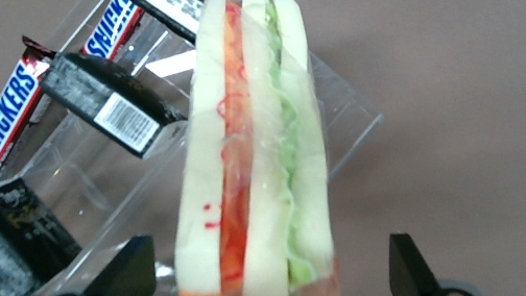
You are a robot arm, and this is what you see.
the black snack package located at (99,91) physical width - 4.0 centimeters
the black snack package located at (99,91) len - 8.1 centimeters
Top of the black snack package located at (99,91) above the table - 13.6 centimeters
